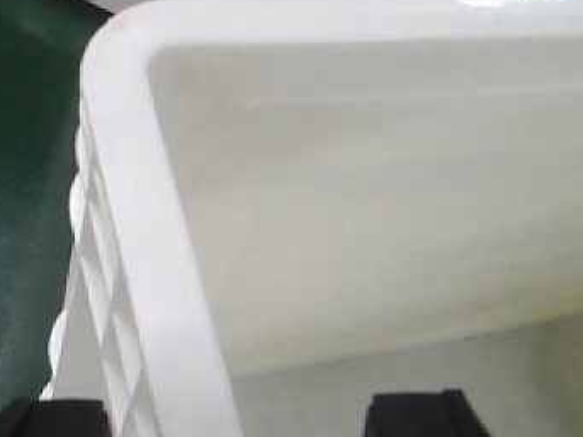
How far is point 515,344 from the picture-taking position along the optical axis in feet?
1.444

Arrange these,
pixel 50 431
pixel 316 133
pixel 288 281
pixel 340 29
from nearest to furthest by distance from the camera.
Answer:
pixel 50 431 → pixel 340 29 → pixel 316 133 → pixel 288 281

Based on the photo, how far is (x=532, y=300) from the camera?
41.6 cm

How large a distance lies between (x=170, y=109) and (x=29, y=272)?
0.711ft

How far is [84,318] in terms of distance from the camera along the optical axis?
9.32 inches

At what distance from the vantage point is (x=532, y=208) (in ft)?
1.055

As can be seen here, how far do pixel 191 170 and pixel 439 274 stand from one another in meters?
0.156

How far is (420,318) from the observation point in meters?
0.393

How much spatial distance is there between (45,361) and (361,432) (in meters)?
0.148

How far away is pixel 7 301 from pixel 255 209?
17.8cm

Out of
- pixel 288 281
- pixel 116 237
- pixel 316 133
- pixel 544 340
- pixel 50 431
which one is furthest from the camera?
pixel 544 340

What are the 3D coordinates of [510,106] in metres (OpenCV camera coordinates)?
(0.064, -0.033, 0.254)

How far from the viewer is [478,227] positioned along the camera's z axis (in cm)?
32.3

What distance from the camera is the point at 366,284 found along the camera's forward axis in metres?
0.339

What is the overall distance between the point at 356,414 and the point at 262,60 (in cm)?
23.2

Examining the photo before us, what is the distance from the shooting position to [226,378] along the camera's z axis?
15.0 cm

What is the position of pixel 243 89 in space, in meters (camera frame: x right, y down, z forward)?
(-0.012, -0.032, 0.210)

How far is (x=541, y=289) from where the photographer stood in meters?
0.407

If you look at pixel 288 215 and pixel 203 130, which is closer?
pixel 203 130

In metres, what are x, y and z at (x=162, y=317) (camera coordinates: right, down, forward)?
(-0.024, 0.018, 0.152)

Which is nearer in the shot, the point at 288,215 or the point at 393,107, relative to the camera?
the point at 393,107

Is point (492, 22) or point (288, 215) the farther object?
point (288, 215)

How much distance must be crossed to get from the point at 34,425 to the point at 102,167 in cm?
7.7
